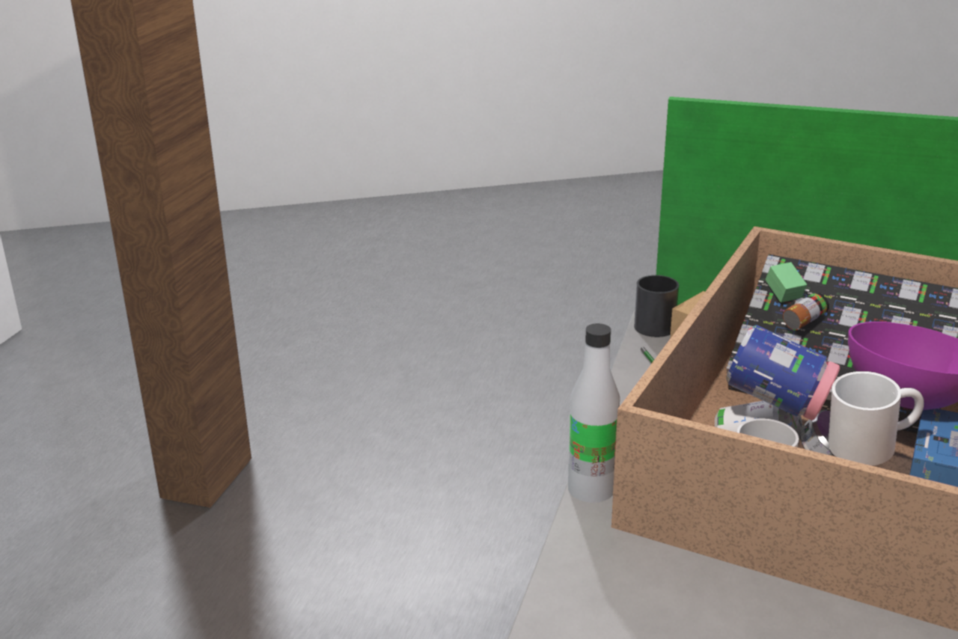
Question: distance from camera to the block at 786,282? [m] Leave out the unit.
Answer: 1.59

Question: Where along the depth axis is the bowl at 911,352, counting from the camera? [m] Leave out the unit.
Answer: 1.51

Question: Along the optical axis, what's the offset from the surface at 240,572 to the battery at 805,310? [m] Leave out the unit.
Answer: -0.97

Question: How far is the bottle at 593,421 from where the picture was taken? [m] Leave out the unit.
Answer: 1.32

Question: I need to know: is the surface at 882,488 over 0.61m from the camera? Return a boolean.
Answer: true

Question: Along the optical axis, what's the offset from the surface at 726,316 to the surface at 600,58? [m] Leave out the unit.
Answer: 2.96

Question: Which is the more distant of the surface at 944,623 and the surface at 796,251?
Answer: surface at 796,251

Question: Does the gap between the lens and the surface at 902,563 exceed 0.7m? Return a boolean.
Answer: true

